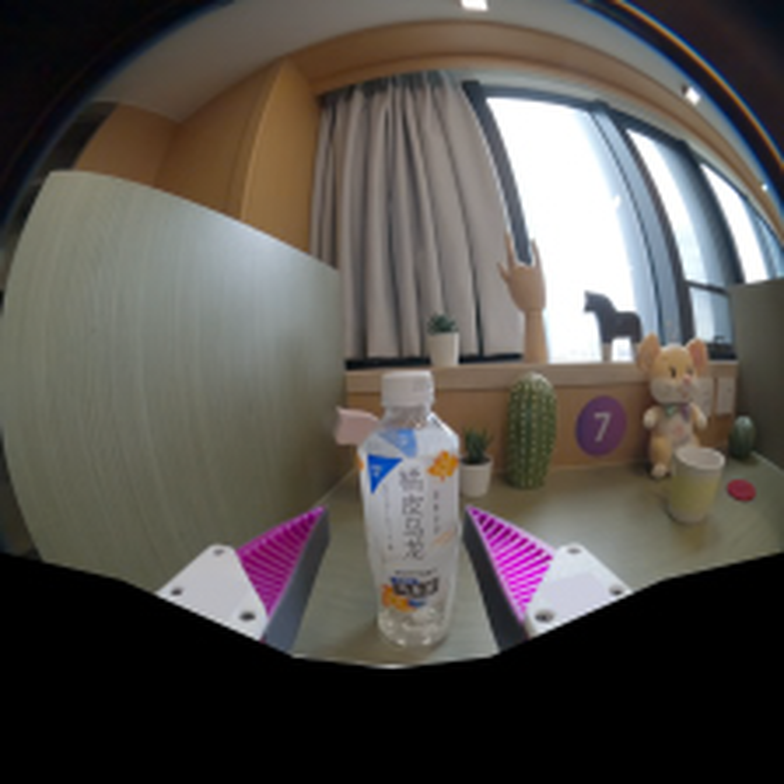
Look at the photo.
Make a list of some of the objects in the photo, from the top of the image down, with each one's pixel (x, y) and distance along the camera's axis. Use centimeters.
1. gray curtain: [407, 208]; 79.2 cm
2. wooden hand model: [526, 288]; 57.1 cm
3. black horse figurine: [614, 323]; 50.8 cm
4. small potted plant: [442, 334]; 55.5 cm
5. green cactus: [530, 404]; 43.6 cm
6. small potted plant: [474, 470]; 45.0 cm
7. clear plastic bottle: [411, 491]; 15.8 cm

